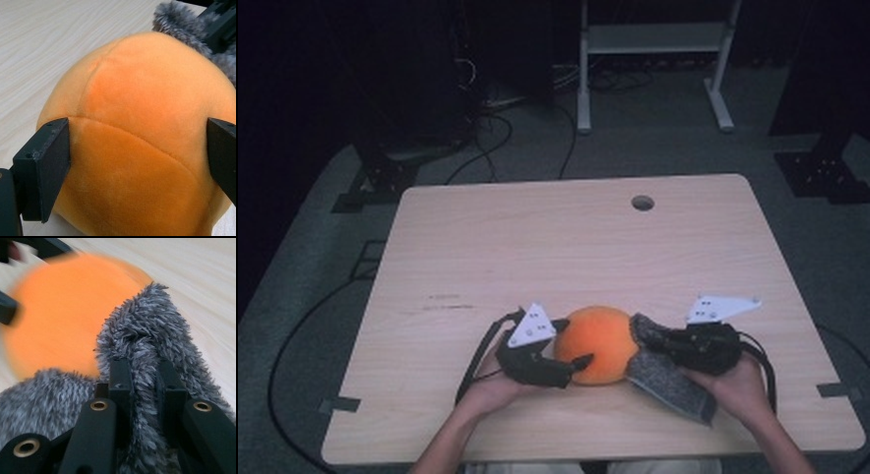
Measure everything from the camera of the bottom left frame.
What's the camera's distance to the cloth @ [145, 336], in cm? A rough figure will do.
11 centimeters
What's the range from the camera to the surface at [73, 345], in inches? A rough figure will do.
5 inches
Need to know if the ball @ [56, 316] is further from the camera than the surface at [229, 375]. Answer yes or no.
no
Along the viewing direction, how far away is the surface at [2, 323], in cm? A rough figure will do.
15 centimeters
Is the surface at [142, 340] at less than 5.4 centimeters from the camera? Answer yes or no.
no
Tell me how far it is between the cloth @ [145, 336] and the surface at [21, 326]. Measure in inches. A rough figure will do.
3 inches
